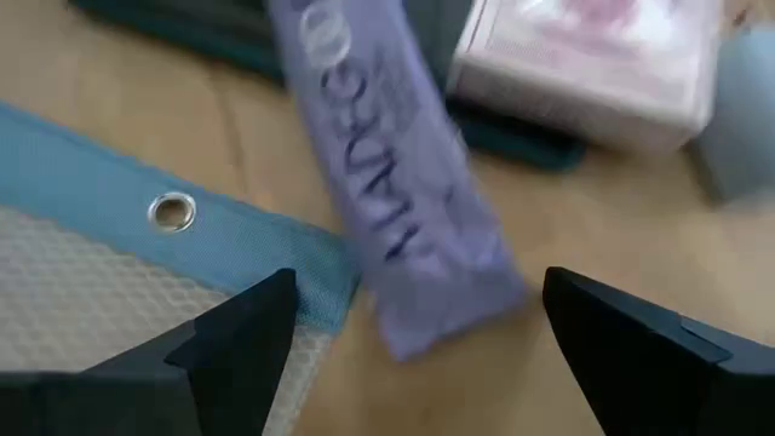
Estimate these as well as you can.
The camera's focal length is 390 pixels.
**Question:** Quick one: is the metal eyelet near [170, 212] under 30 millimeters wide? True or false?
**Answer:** True

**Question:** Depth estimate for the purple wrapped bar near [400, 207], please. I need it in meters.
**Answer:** Its depth is about 0.090 meters.

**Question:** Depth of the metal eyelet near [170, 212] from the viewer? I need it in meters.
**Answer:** 0.111 meters, roughly.

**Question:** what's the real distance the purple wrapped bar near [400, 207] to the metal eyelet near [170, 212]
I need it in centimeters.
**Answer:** Best guess: 6.8 centimeters.

